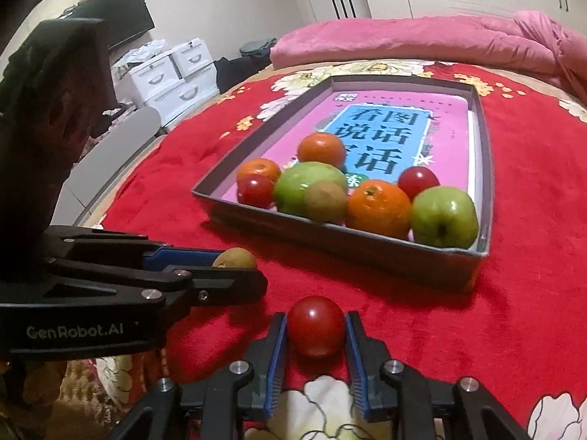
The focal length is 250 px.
Any idea how wide the cherry tomato is?
0.026m
From this vantage point, how far off is the cherry tomato?
0.102m
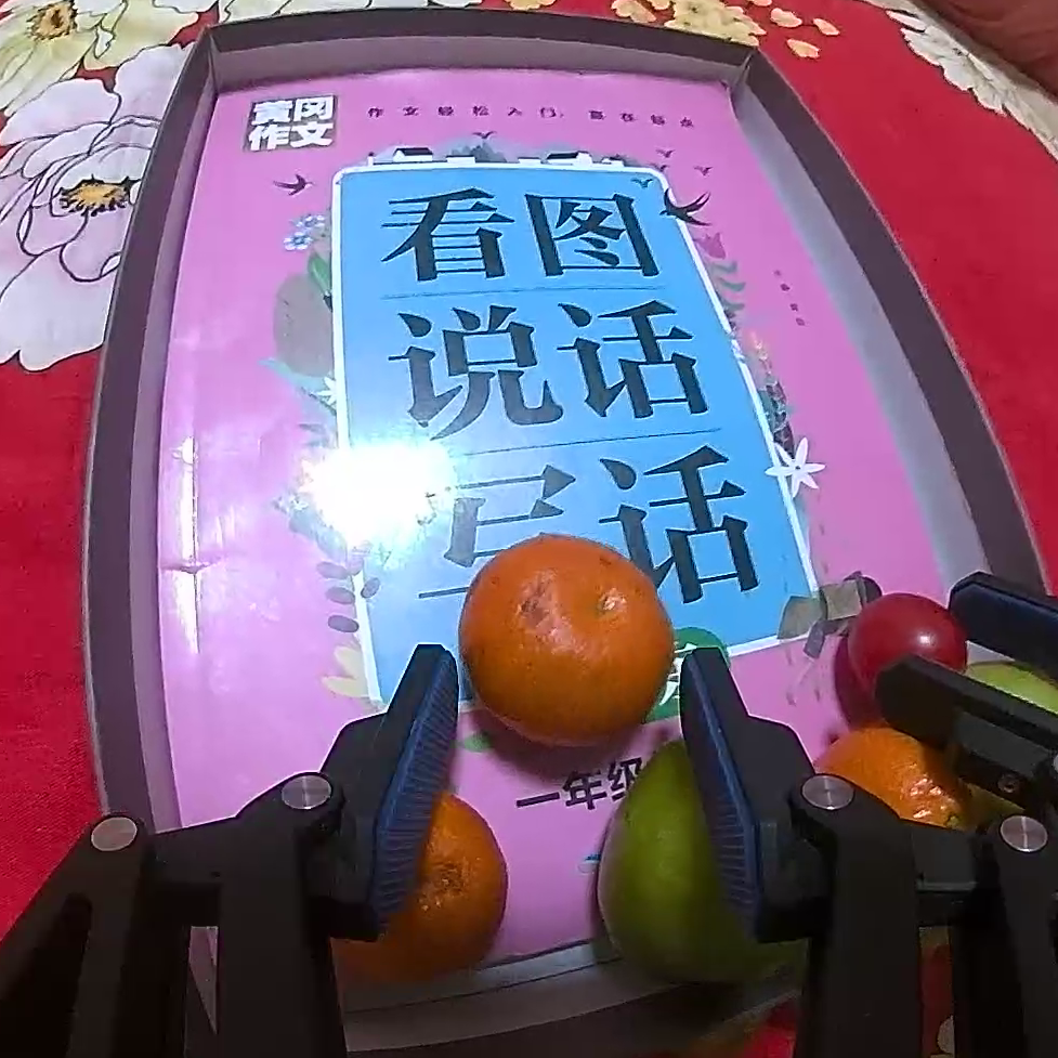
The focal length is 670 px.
Any idea how wide the orange is?
0.042m
From this vantage point, how far off is the orange?
0.118m
